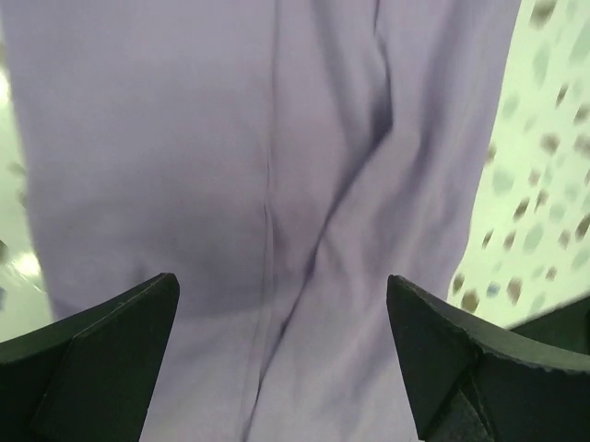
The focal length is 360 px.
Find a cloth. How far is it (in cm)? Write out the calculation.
Location: (277, 152)
Edges: (30, 221), (468, 221)
Apparent span = 468 - 30 = 438 px
True span ~ 24.3 cm
Distance from the camera = focal length * true span / apparent span = 360 * 24.3 / 438 = 20.0 cm
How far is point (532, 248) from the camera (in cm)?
26.0
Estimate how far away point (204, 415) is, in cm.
21.2
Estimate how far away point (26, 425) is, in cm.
6.6
